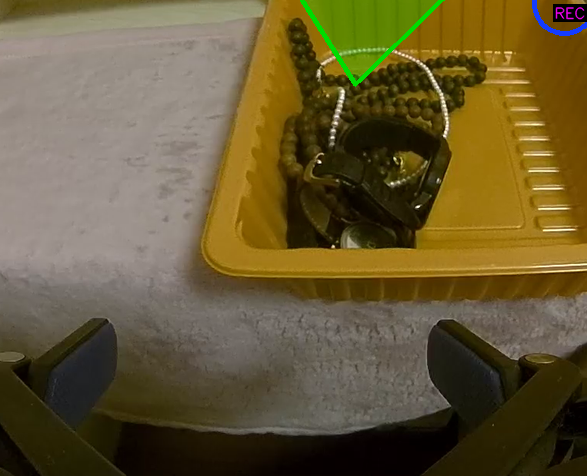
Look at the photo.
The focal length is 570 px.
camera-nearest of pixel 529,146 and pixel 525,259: pixel 525,259
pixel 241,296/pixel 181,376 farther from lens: pixel 181,376
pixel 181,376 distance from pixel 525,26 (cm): 33.1
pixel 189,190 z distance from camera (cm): 32.6
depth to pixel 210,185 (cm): 32.7
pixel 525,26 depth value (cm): 36.9
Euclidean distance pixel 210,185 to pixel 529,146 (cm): 19.2
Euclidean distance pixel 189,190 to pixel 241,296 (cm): 7.6
